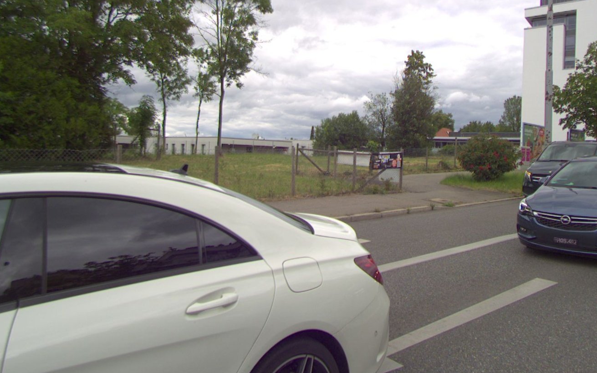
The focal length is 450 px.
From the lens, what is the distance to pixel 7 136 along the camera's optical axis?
21.5m

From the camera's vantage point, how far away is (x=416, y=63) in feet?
208

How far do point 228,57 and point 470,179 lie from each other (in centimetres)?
2026

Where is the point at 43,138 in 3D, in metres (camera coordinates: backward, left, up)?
(-21.60, 12.00, 2.19)

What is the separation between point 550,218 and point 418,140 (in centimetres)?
5510

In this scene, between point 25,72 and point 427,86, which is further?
point 427,86

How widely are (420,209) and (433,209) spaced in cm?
46

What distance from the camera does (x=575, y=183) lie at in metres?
6.82

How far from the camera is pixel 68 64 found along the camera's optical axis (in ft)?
80.2

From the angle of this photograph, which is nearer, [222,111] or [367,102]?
[222,111]

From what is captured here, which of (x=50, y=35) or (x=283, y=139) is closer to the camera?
(x=50, y=35)

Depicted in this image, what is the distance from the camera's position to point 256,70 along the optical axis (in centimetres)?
3374

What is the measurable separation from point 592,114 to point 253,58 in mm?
22912

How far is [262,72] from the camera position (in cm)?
3378

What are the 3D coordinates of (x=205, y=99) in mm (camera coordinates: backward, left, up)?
(-40888, 8386, 7600)

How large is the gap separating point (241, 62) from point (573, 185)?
26.8m

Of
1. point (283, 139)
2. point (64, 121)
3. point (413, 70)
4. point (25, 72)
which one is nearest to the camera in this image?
point (25, 72)

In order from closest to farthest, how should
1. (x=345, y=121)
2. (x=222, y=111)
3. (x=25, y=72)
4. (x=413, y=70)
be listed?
(x=25, y=72)
(x=222, y=111)
(x=345, y=121)
(x=413, y=70)

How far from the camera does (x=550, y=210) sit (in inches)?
247

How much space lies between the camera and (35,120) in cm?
2169

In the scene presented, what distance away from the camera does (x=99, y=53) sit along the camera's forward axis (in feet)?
81.6

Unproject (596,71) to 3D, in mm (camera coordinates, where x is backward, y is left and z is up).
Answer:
(-24937, -17088, 6315)

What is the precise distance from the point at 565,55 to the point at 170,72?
6152 centimetres
